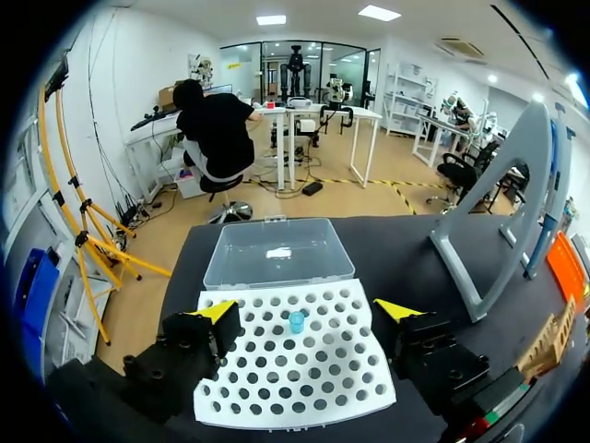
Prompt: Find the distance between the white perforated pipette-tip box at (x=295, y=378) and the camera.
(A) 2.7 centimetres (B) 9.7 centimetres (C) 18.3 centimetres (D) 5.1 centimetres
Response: B

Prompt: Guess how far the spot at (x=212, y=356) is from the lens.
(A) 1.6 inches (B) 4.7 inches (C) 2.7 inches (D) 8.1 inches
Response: C

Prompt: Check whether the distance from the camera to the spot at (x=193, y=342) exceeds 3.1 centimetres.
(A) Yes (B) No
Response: A

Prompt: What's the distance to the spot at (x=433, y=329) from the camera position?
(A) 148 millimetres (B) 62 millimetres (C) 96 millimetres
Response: B

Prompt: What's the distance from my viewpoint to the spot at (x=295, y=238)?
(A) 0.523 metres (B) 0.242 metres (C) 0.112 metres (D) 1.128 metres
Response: B

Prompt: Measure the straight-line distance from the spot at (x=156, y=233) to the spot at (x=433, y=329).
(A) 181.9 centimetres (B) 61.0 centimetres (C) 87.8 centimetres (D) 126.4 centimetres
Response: A

